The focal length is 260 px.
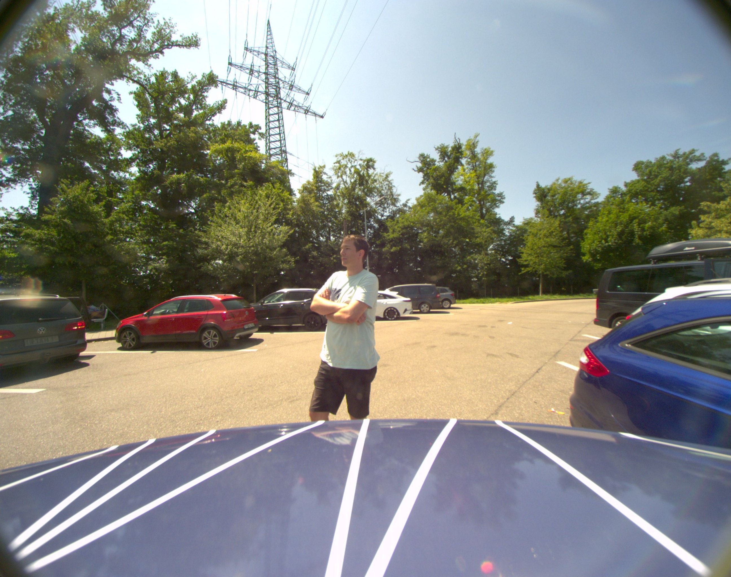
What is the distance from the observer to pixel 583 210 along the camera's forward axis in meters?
40.8

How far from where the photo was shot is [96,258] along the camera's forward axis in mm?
11915

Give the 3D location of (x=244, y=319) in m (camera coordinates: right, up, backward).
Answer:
(-3.56, -0.82, -7.43)

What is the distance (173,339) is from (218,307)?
55.1 inches

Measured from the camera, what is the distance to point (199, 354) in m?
7.03

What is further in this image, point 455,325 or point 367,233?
point 367,233

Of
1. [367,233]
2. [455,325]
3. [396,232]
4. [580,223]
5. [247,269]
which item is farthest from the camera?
[580,223]

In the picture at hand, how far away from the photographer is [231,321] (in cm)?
696

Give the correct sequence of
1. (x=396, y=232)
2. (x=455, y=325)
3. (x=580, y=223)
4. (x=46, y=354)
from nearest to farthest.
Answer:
(x=46, y=354) → (x=455, y=325) → (x=396, y=232) → (x=580, y=223)

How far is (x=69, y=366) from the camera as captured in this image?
236 inches

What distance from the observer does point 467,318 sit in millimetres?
13021

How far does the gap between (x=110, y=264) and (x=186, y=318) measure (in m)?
9.64

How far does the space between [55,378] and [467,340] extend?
384 inches

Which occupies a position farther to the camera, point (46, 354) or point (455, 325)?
point (455, 325)

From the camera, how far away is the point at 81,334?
5.97 m

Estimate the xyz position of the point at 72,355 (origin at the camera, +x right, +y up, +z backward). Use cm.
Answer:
(-641, -139, -558)

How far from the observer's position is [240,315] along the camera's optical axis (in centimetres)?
737

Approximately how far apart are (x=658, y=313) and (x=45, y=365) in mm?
10682

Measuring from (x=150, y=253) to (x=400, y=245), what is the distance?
21.0 metres

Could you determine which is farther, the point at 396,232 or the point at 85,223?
the point at 396,232

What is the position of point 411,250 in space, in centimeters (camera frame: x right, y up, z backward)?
(555, 504, -3198)

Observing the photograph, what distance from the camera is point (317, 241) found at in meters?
25.8

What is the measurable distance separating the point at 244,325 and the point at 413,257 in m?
22.8
